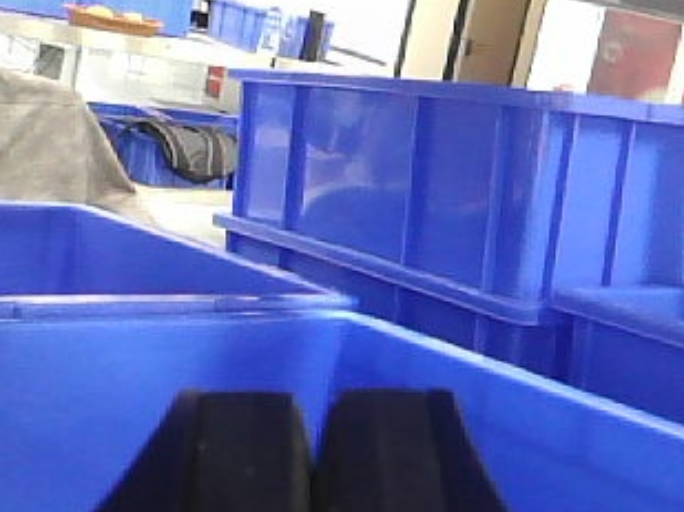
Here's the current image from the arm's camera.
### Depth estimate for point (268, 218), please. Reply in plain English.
Seen from the camera, point (268, 218) lies at a depth of 101.5 cm.

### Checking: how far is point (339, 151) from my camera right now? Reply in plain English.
Point (339, 151) lies at roughly 94.0 cm from the camera.

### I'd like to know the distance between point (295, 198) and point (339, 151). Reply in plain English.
The straight-line distance between point (295, 198) and point (339, 151) is 7.2 cm.

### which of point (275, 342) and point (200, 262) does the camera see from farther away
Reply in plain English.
Of point (275, 342) and point (200, 262), the camera is farther from point (200, 262).

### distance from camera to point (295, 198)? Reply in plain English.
Seen from the camera, point (295, 198) lies at a depth of 98.6 cm.

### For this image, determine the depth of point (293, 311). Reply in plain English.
Point (293, 311) appears at a camera distance of 65.1 cm.

